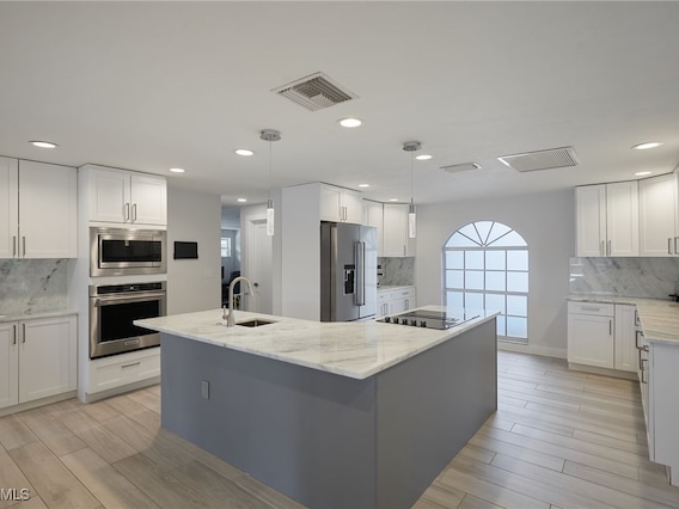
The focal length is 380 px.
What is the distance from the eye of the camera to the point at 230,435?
257cm

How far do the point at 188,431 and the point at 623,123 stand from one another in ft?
12.3

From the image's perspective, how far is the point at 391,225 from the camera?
633 cm

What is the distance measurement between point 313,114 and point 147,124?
1137mm

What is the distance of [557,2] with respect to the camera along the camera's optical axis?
4.44 feet

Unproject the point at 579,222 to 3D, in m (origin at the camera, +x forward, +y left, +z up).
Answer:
(4.88, -3.00, 0.40)

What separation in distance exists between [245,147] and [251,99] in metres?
0.97

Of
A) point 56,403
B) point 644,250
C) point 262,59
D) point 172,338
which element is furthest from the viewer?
point 644,250

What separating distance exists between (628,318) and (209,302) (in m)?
5.23

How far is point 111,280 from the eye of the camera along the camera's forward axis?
3.76 meters

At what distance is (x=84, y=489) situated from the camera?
2.29 metres

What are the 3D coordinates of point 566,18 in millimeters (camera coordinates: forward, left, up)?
(1438, -837, 874)

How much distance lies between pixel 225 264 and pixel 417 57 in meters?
9.84

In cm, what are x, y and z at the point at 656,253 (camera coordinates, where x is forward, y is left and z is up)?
(432, -350, 1)

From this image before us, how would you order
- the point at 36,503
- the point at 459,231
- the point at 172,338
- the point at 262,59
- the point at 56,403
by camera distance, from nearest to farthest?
1. the point at 262,59
2. the point at 36,503
3. the point at 172,338
4. the point at 56,403
5. the point at 459,231

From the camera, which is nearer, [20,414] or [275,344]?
[275,344]

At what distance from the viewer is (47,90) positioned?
1.97 m

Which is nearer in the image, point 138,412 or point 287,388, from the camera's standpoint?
point 287,388

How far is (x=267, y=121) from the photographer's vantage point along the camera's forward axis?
2453mm

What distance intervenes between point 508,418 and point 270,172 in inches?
127

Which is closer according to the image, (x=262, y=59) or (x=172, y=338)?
(x=262, y=59)

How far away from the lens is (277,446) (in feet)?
7.52

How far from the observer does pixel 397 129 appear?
2.65m
